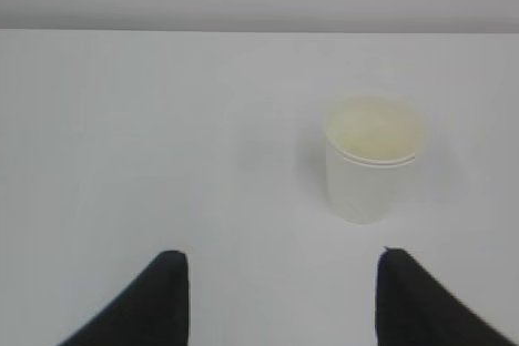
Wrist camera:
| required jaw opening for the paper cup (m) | 0.061 |
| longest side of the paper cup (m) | 0.095 |
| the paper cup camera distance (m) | 0.411 |
